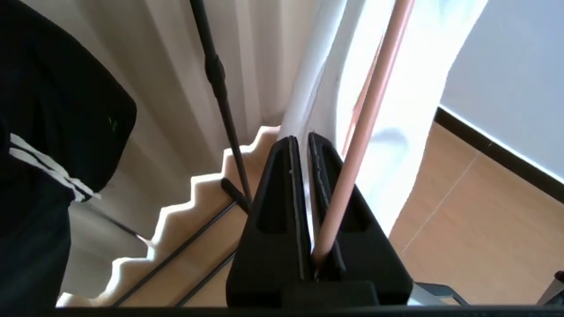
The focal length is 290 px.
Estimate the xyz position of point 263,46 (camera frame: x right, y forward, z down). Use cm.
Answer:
(-6.3, 97.9, -38.9)

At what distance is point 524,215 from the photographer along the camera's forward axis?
1232 mm

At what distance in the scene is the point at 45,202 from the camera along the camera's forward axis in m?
0.39

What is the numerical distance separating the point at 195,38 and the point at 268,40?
0.28m

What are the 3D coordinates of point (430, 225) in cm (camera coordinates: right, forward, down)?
(62.9, 121.7, 27.7)

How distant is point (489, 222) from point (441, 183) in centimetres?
23.8

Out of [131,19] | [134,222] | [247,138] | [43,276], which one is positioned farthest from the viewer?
[247,138]

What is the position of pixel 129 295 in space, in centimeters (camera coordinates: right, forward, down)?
(-57.5, 108.4, 51.2)

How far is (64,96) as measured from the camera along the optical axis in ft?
1.54

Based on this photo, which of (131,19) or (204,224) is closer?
(131,19)

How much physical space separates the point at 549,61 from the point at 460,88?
0.32 metres

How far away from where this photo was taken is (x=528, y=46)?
3.259 ft

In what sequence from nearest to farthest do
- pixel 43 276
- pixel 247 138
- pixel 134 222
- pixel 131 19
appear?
pixel 43 276, pixel 131 19, pixel 134 222, pixel 247 138

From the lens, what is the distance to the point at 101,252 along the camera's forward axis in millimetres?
1031

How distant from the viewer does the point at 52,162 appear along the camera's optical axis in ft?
1.31

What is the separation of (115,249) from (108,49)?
75.4 centimetres

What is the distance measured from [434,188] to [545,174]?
0.44 meters

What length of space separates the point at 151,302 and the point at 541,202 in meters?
1.67

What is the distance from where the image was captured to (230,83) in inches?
39.09

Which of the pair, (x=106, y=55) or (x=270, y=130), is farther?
(x=270, y=130)

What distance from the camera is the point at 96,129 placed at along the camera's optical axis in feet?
1.76

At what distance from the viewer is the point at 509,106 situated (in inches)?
45.88

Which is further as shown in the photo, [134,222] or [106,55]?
[134,222]
